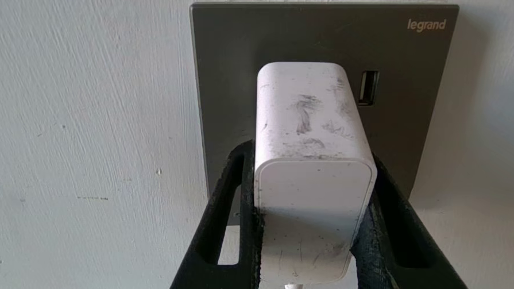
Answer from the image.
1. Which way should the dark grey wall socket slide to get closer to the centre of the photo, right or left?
left
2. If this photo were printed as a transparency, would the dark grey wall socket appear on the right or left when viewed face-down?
left
